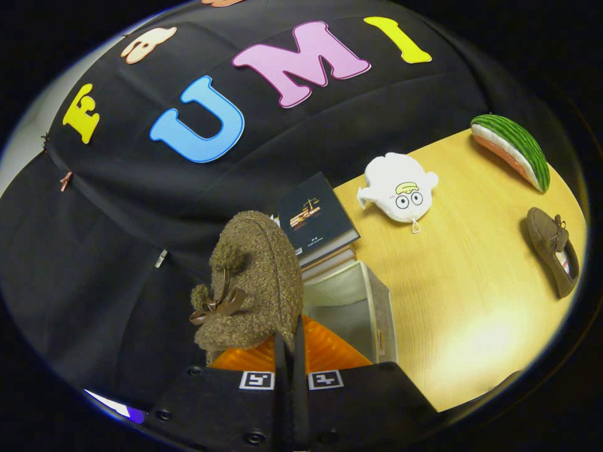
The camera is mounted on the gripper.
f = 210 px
Straight-line distance, pixel <187, 263> to the white plush toy near <400, 187>: 103.8 cm.
The estimated depth of the white plush toy near <400, 187> from the camera is 40.3 cm.
The vector from pixel <217, 238> to pixel <225, 223> has a length of 11.9 cm.
The distance from the camera to pixel <184, 294> exceeds that to pixel <140, 152> by 31.1 cm.
Of pixel <187, 263> and pixel <350, 146>, the camera is closer to pixel <350, 146>.
Pixel <225, 223> is at a depth of 88.5 cm.
From the viewpoint of this photo, pixel <217, 238> is 93.9 cm away.
